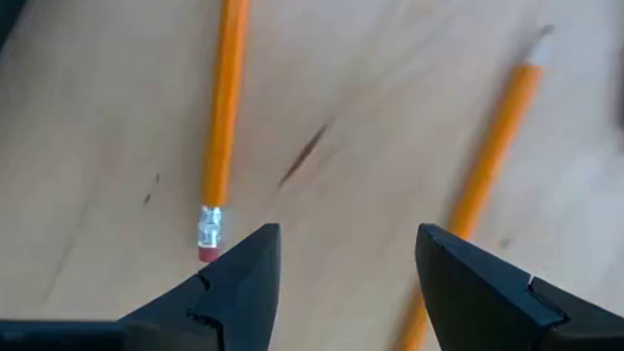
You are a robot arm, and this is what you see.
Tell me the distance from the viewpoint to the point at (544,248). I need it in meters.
0.157 meters

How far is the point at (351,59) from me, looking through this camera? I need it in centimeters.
12.2 centimeters

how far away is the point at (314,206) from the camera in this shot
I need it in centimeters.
13.3 centimeters

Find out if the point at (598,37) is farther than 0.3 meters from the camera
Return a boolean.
false

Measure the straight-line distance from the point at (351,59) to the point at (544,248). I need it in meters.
0.107 meters

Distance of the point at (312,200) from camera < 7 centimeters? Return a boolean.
false

